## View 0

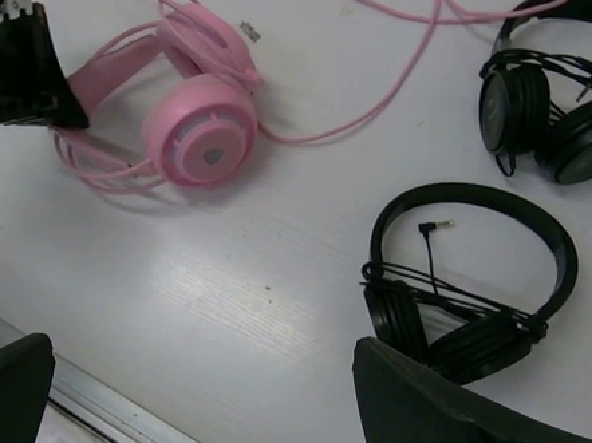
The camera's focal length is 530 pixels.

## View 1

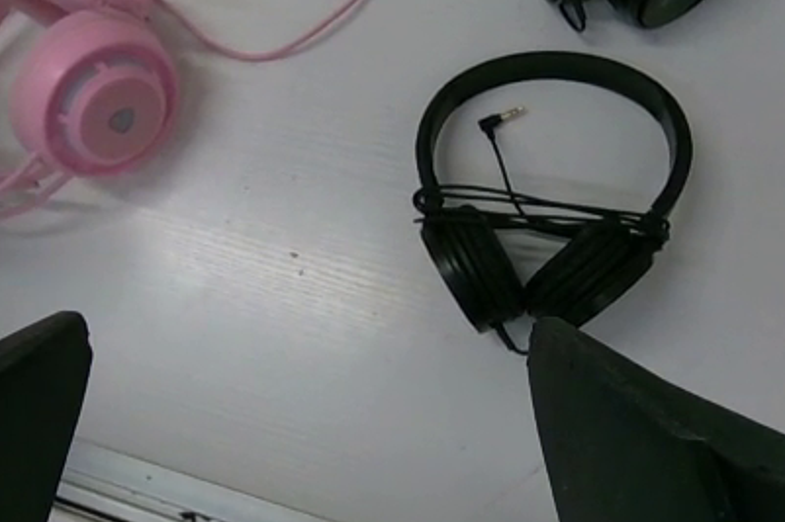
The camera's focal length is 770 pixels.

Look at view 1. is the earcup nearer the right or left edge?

left

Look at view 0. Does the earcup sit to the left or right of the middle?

left

